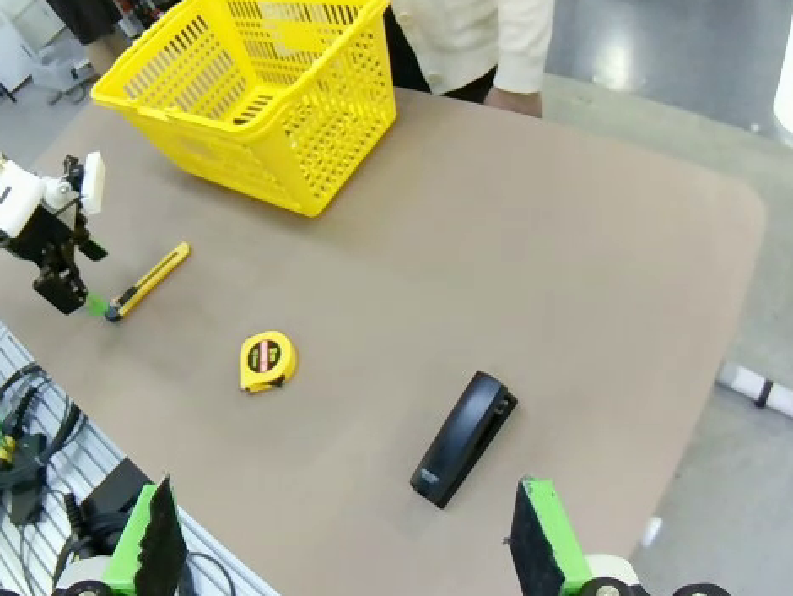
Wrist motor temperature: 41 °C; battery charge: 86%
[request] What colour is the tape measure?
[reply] Mostly yellow
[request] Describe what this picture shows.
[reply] A brown table holds a yellow basket, a utility knife, a tape measure and a black stapler, with robot grippers at the edges and a person standing behind it.
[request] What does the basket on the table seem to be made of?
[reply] Plastic
[request] How long is the stapler at (463, 438) from one end to the other? A rough figure will do. Write numbers in words.
[reply] eleven centimetres
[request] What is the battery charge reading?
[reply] The battery charge is 86%.
